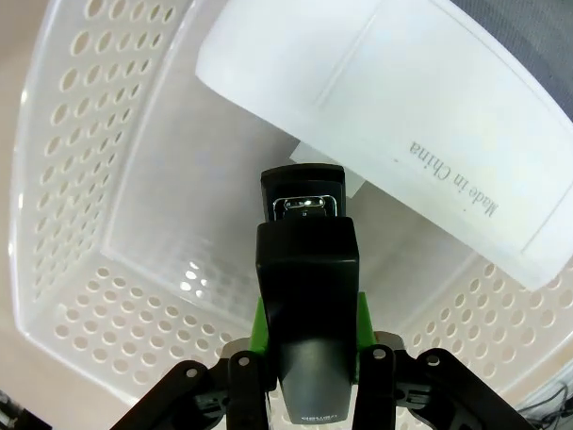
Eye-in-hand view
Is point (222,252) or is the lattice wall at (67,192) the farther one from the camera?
The farther one is point (222,252).
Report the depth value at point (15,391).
13.7 in.
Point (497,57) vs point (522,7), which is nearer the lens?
Point (497,57) is closer.
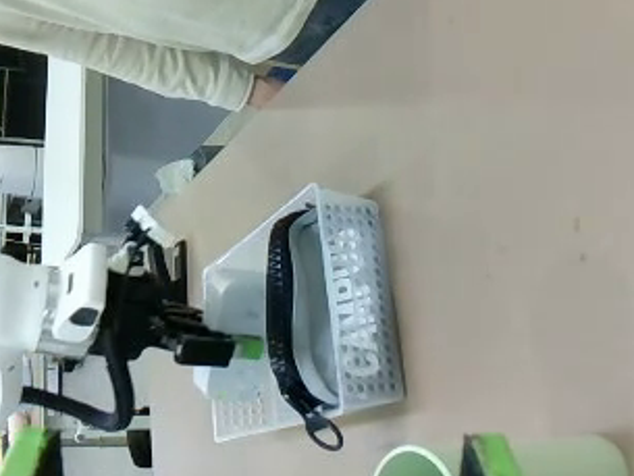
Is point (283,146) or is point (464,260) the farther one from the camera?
The farther one is point (283,146).
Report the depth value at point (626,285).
18.4 in.
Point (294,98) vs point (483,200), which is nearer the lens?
Point (483,200) is closer.
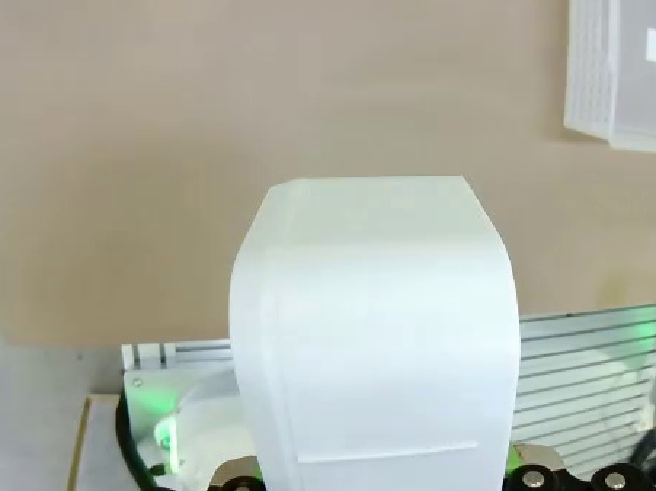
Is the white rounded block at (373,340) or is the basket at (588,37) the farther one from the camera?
The farther one is the basket.
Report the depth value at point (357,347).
3.1 in.
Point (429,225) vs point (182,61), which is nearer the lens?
Point (429,225) is closer.
